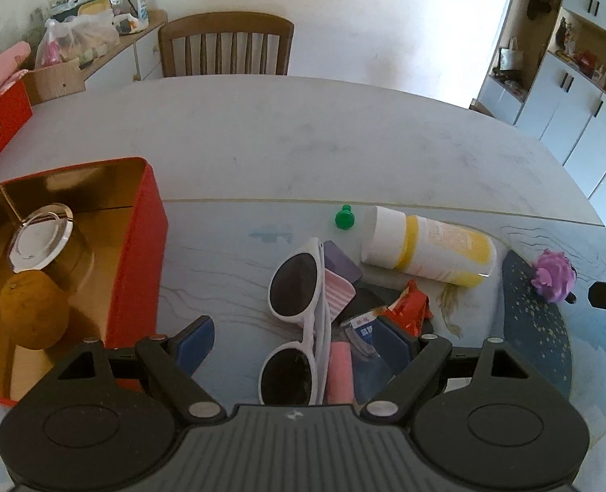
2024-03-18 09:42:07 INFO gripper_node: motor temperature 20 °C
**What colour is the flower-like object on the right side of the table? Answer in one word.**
Purple

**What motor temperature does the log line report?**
20 °C

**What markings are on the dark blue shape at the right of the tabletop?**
It is covered in small pale specks.

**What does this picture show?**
A robot gripper is over a table holding white-framed sunglasses, a white and yellow bottle, a red box and several small items, with a wooden chair and white cabinets behind.

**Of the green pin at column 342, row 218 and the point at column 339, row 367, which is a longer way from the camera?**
The green pin.

